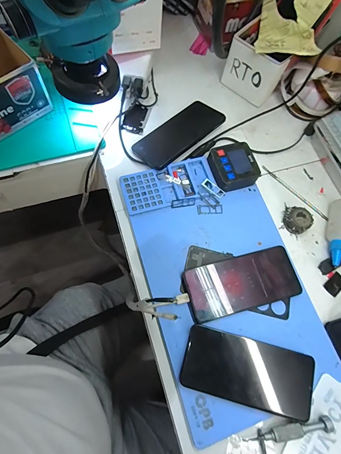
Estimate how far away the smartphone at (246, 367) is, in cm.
33.8
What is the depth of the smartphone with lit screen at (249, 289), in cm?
37.9
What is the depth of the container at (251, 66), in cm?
48.9
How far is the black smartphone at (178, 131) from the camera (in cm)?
46.1
